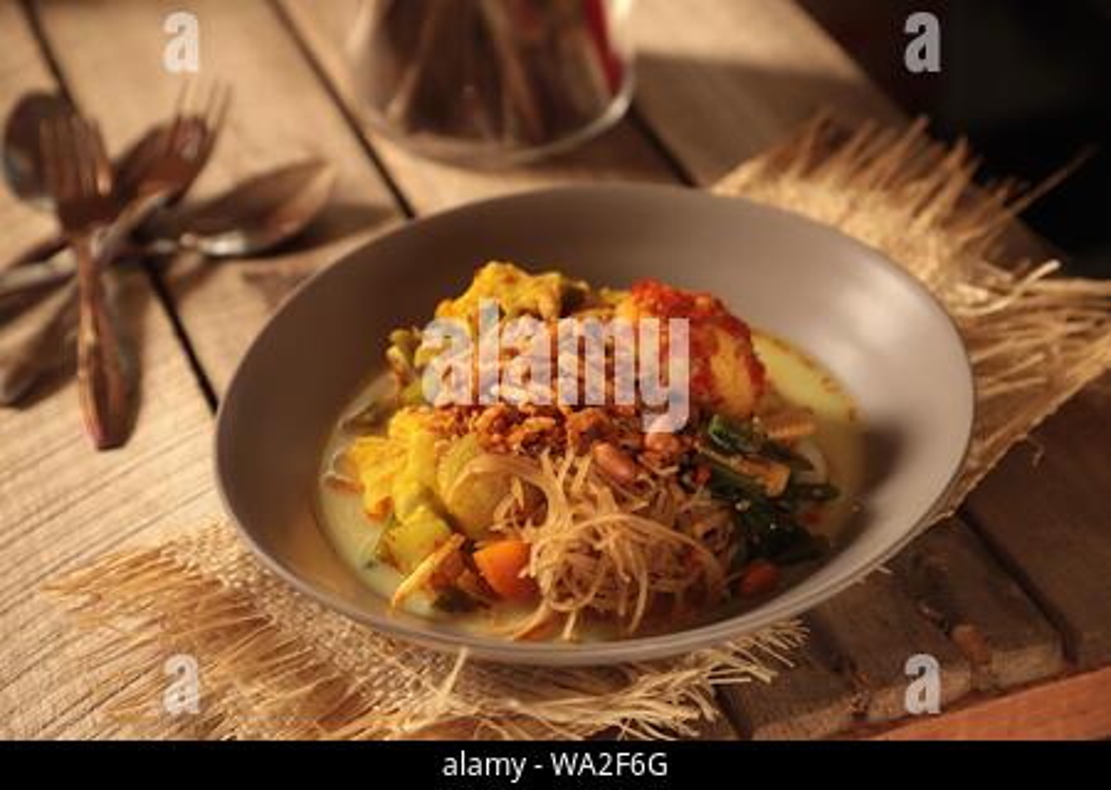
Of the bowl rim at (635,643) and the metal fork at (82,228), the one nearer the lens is the bowl rim.
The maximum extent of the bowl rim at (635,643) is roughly 21.1 cm.
